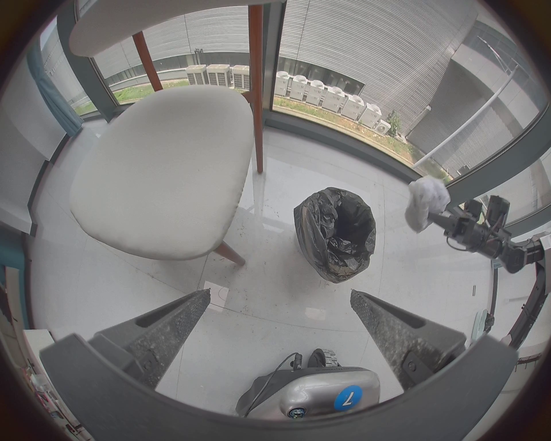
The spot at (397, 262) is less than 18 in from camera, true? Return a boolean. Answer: false
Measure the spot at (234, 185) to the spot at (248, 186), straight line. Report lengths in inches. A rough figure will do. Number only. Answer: 19
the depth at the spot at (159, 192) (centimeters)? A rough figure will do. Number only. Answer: 16
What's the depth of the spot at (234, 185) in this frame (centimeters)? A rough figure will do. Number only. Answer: 19
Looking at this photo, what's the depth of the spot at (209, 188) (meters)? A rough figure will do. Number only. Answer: 0.17
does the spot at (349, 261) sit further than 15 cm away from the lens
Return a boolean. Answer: true
